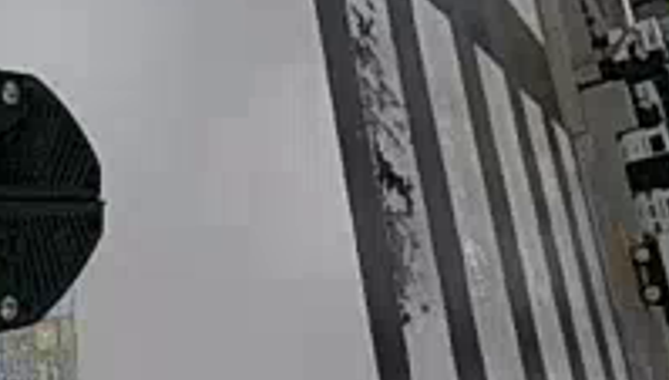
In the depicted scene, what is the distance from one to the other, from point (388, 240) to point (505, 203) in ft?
5.332

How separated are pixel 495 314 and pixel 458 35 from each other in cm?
159.3

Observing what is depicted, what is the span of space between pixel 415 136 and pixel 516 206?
136.1 cm

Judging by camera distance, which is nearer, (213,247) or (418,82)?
(213,247)

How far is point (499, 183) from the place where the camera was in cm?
400.1

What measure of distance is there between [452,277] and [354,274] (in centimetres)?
242.2

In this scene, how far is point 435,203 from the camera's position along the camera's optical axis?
3039mm

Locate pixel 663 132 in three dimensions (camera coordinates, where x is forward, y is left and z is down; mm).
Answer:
(8607, -3872, -671)

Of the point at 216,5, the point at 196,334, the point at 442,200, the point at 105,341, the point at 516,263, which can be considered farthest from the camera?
the point at 516,263

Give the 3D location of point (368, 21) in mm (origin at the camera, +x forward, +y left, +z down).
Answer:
(2909, -132, -668)

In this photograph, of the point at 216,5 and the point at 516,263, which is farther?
the point at 516,263

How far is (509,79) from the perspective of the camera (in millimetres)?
4908

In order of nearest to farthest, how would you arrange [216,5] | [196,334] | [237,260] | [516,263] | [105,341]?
[105,341], [196,334], [237,260], [216,5], [516,263]

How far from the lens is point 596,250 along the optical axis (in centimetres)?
601.9

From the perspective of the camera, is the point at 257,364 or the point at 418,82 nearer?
the point at 257,364

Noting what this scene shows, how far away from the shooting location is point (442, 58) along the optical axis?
12.066ft

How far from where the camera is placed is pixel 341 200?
2.069ft

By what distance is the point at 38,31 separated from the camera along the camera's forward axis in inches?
15.12

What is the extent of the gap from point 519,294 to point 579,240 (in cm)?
204.3

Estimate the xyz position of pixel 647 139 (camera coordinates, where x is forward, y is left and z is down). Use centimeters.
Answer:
(861.6, -367.7, -59.3)

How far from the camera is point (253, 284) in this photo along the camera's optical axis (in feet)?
1.599

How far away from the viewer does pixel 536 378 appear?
364.4 centimetres

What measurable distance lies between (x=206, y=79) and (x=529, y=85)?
516.9 centimetres
